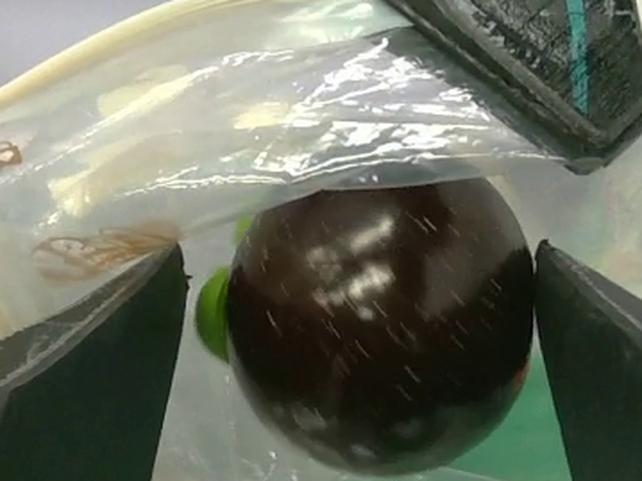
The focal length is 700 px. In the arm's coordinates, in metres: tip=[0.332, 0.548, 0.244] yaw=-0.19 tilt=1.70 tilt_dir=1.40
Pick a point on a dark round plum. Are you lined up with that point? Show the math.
Dark round plum: at (381, 304)
Spot straight below the gripper: (359, 270)
Error right in the picture ≈ 0.001 m
Error up in the picture ≈ -0.023 m
Picture right, in the arm's axes = (cos(yaw), sin(yaw)) = (cos(-0.19), sin(-0.19)) = (0.982, -0.189)
Picture up, in the arm's axes = (-sin(yaw), cos(yaw)) = (0.189, 0.982)
Move = error right · picture right + error up · picture up = 0.001 · (0.982, -0.189) + (-0.023) · (0.189, 0.982) = (-0.003, -0.023) m
Target = tip + move = (0.332, 0.548) + (-0.003, -0.023) = (0.329, 0.525) m
Length of the move = √((-0.003)² + (-0.023)²) = 0.023 m
Lined up (within 0.02 m)? 0.023 ≥ 0.02, so no
